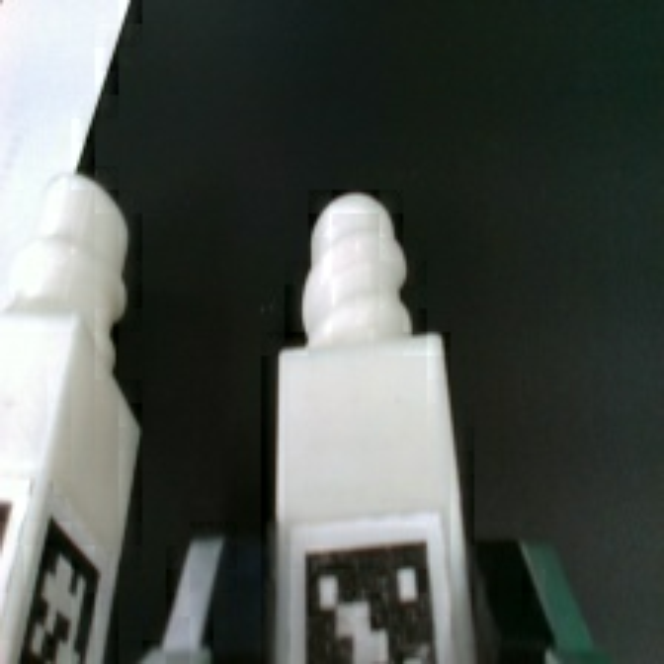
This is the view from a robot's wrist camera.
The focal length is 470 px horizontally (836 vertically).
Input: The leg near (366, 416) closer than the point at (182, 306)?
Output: yes
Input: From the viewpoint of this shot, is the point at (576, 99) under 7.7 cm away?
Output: no
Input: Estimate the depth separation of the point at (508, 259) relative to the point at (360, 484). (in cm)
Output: The point at (508, 259) is 5.1 cm farther back.
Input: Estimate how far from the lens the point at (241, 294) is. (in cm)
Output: The point at (241, 294) sits about 12.7 cm away.
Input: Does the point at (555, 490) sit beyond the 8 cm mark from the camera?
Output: yes
